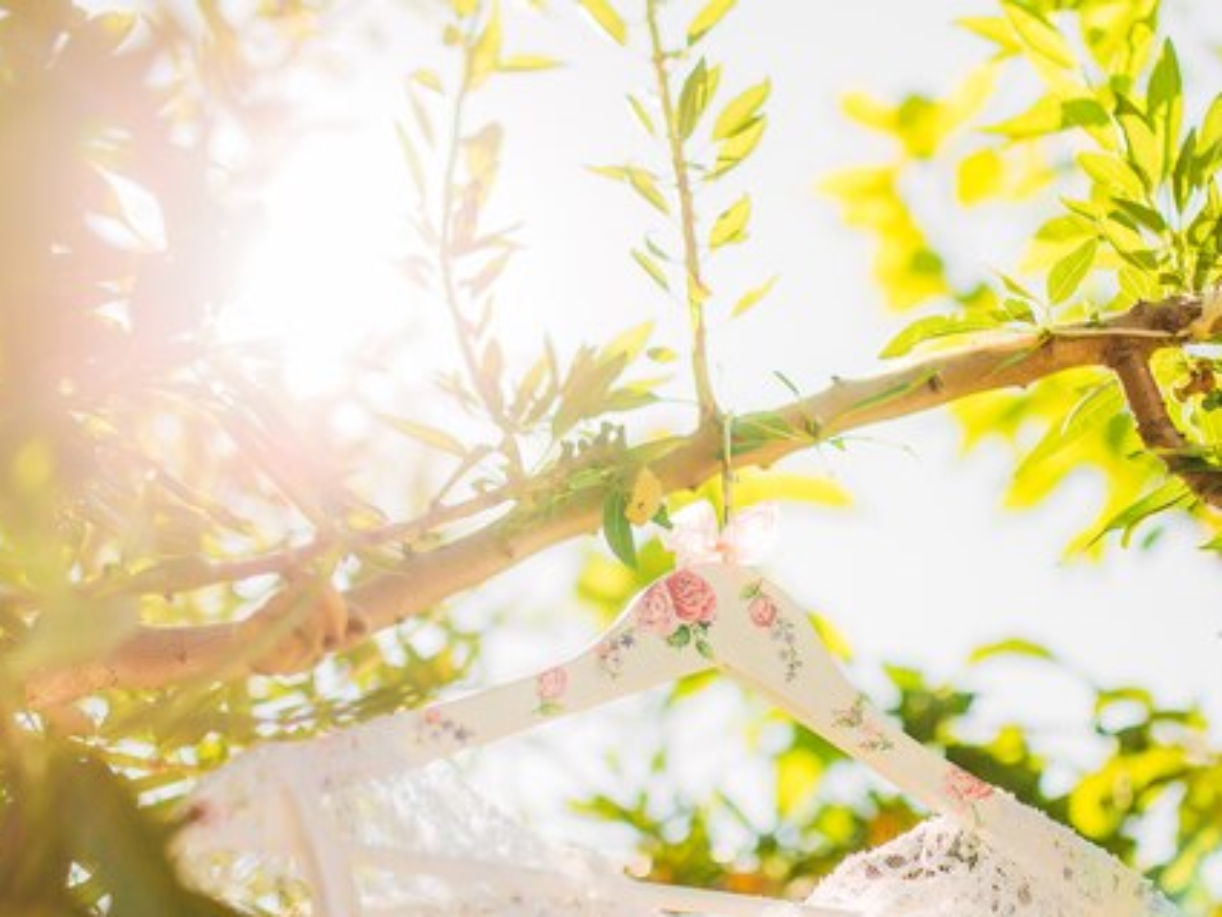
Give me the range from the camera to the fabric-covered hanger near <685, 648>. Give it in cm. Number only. 111.0
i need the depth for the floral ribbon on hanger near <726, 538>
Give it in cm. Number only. 116.2
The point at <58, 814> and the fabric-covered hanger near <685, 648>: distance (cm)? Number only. 30.7
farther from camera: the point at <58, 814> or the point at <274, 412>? point at <274, 412>
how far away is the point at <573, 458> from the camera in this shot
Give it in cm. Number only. 110.7
